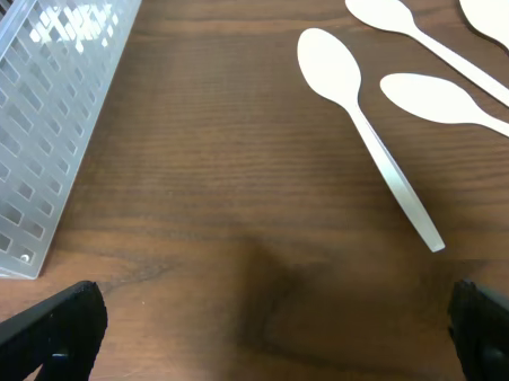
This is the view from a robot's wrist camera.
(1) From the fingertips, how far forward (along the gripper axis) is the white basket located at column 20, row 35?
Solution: Approx. 4.6in
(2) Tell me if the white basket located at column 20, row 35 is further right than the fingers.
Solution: No
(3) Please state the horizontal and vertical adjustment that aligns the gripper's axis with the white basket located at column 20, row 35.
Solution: 4.8in left, 2.4in up
